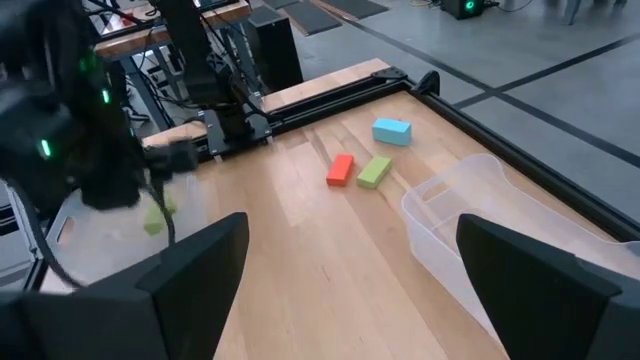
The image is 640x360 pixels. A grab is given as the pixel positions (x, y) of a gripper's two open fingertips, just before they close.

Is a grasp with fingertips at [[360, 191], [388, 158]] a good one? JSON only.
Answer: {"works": true}

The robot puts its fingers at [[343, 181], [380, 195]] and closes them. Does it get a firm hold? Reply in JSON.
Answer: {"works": false, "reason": "slips"}

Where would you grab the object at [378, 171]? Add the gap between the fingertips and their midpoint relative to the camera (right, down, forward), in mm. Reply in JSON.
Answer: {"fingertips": [[359, 165], [394, 179]], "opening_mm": 66, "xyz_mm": [92, -7, 511]}

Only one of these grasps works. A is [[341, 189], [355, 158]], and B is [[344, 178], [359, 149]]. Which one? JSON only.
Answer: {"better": "A", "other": "finger_hits_object"}

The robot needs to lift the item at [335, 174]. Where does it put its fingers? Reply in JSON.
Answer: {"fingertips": [[325, 166], [362, 168]]}

